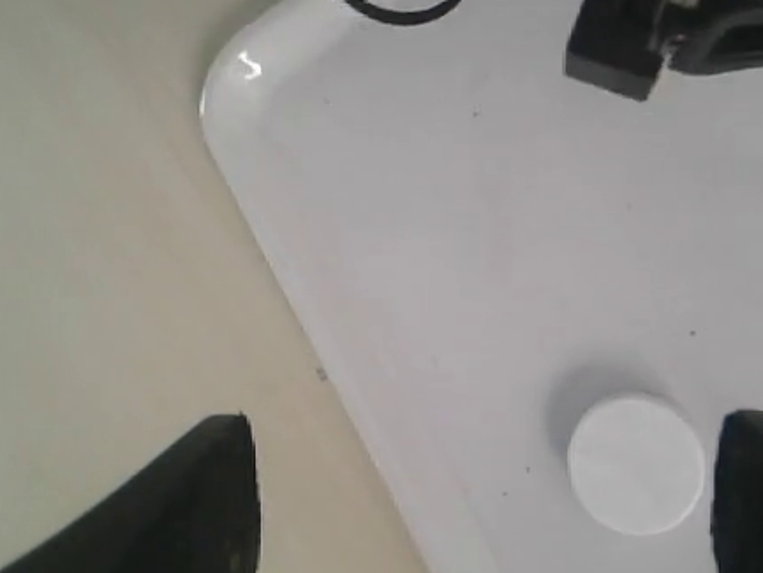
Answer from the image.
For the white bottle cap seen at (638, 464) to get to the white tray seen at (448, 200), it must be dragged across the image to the left.
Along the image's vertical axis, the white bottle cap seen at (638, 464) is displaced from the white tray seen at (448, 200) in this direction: down.
